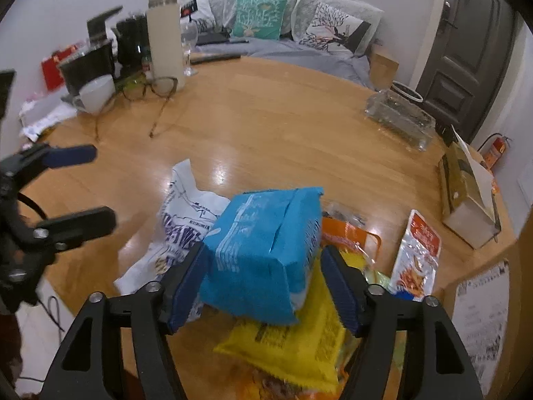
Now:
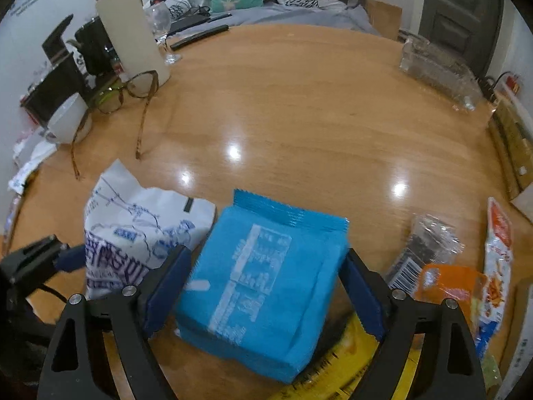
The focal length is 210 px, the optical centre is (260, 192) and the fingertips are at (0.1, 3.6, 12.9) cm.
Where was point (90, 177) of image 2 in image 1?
[108, 141]
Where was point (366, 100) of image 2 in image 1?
[320, 130]
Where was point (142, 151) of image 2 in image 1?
[155, 133]
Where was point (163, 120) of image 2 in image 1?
[174, 116]
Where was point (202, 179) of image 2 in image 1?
[193, 158]
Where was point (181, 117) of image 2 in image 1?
[187, 117]
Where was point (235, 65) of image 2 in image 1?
[235, 89]
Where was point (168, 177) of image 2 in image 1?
[170, 153]
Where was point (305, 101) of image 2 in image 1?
[277, 124]
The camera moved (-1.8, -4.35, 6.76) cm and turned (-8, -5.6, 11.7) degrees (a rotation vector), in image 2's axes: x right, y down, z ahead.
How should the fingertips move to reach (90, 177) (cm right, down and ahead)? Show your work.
Match in image 1: (108, 141)
Lens distortion: large, but it has little effect on this depth
Without the rotation = (108, 141) rotated by (8, 5.6, -11.7) degrees = (123, 143)
Parallax in y = 143 - 177 = -34 px
Pixels from centre = 143 - 192 = -49 px
Depth = (focal length * move down - pixels from centre * move ahead) / parallax = (210 * (-4.35) - (-49) * 6.76) / (-34) = (-913.5 - (-331.24)) / (-34) = -582.26 / (-34) = 17.1 cm
Right of the camera ~ -18.4 cm
Down from the camera ~ -1.7 cm
From the fingertips = (right, down, depth) - fingertips = (-18.4, -1.7, 17.1) - (0.1, 3.6, 12.9) = (-18.5, -5.3, 4.2) cm
Is that point where the fingertips would close? no
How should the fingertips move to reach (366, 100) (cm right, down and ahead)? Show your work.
Match in image 1: (320, 130)
Lens distortion: too large to triangulate
Depth ~ 16.6 cm
Right of the camera ~ 10.0 cm
Down from the camera ~ -8.6 cm
From the fingertips = (right, down, depth) - fingertips = (10.0, -8.6, 16.6) - (0.1, 3.6, 12.9) = (9.9, -12.2, 3.7) cm
Is that point where the fingertips would close? no
